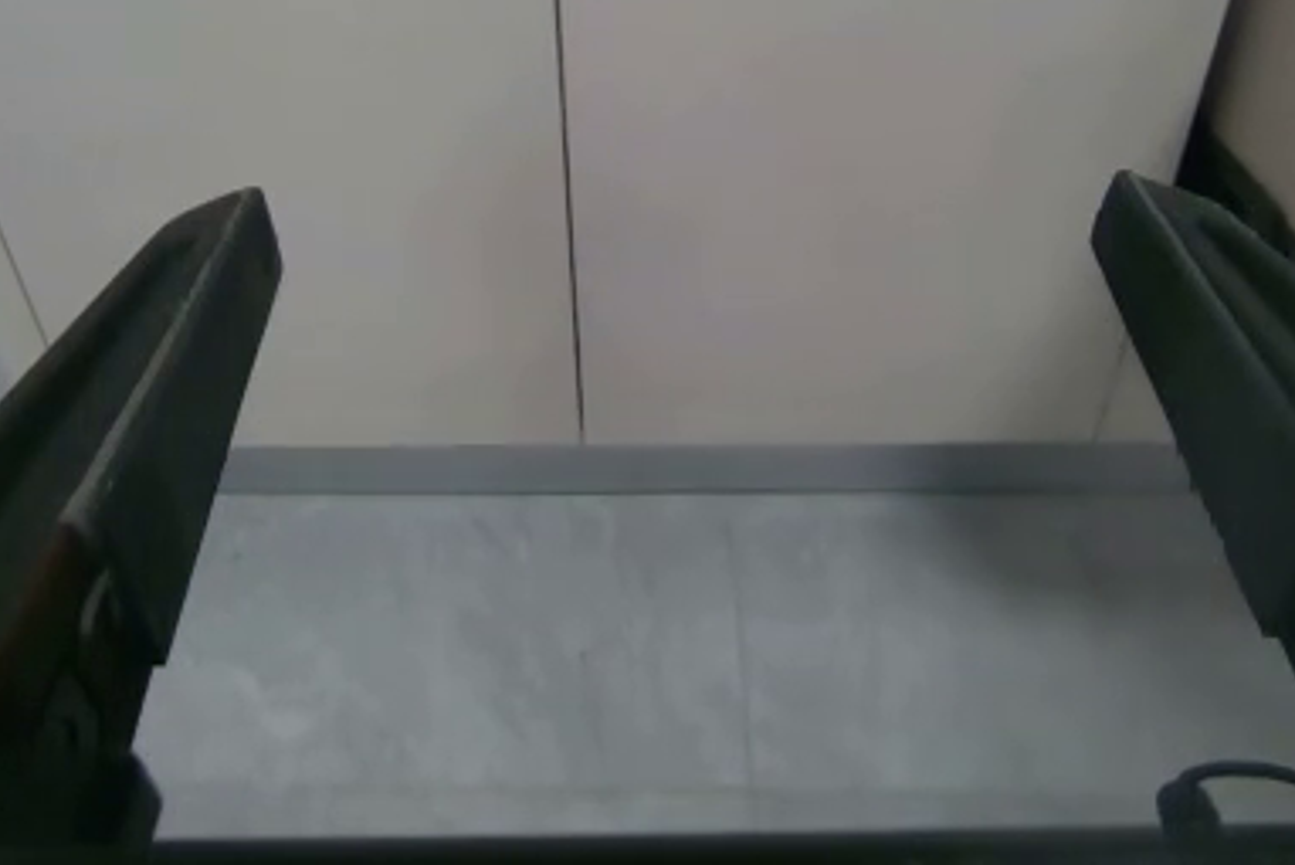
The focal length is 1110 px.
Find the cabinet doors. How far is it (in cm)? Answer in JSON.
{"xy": [886, 18], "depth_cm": 67.7}
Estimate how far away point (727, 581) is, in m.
0.923
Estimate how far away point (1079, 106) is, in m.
0.713
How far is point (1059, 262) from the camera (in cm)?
78.5
